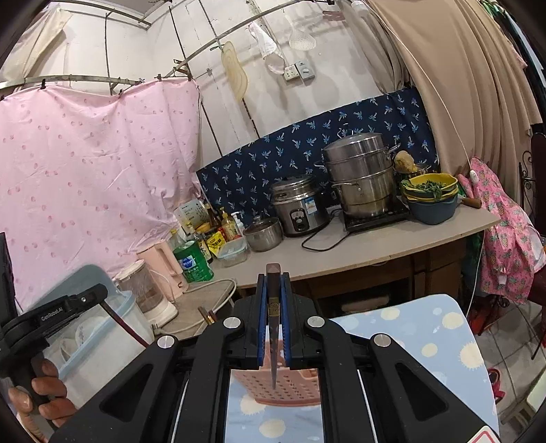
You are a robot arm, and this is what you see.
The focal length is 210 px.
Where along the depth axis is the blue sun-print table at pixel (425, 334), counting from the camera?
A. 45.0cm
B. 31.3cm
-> B. 31.3cm
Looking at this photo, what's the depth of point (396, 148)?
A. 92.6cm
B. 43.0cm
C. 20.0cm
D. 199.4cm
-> A. 92.6cm
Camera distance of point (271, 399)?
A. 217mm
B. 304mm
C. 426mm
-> B. 304mm
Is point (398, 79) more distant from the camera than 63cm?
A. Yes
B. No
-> A. Yes
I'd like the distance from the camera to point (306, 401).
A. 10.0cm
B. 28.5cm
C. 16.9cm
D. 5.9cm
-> B. 28.5cm
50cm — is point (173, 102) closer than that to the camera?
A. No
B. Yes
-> A. No
